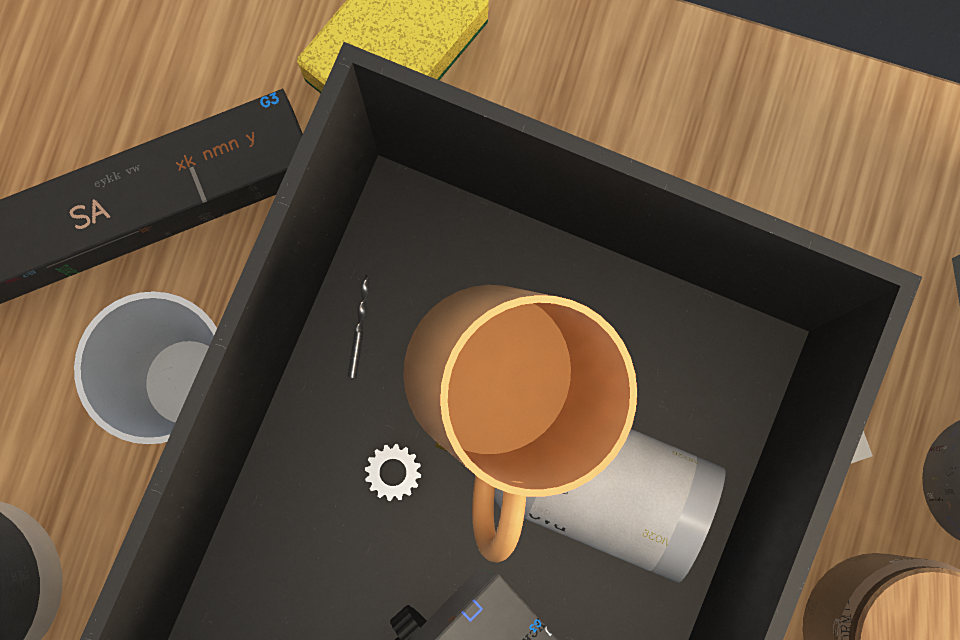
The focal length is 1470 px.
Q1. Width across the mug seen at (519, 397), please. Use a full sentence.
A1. Side to side, the width of the mug seen at (519, 397) is about 86 mm.

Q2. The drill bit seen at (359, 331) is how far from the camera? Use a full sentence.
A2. In camera coordinates, the drill bit seen at (359, 331) has a depth of 767 mm.

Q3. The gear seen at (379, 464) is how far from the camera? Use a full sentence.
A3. The gear seen at (379, 464) has a depth from the camera of 749 mm.

